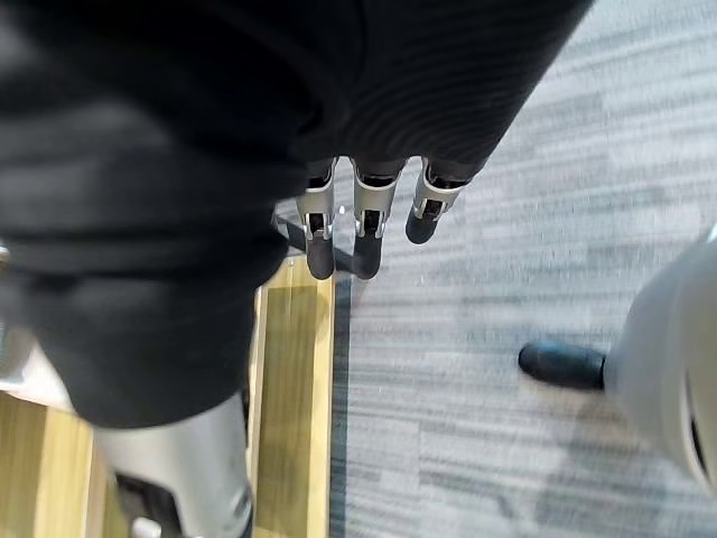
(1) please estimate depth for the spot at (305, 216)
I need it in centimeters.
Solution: 14
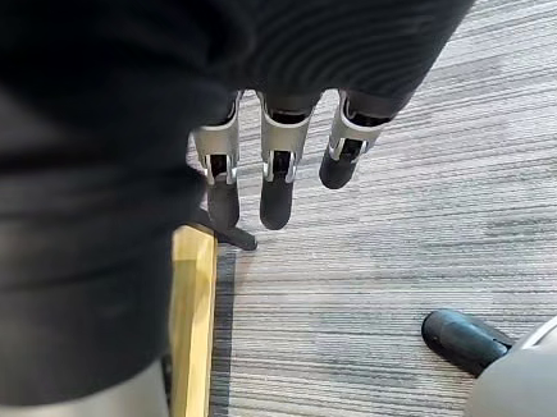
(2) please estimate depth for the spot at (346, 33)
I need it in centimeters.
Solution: 7
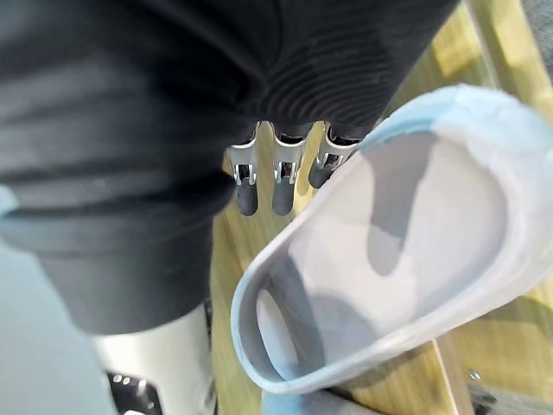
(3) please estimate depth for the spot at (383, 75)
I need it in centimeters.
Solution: 7
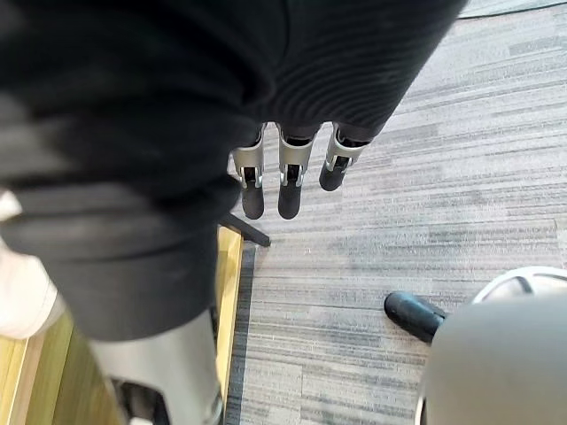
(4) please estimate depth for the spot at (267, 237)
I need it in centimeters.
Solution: 67
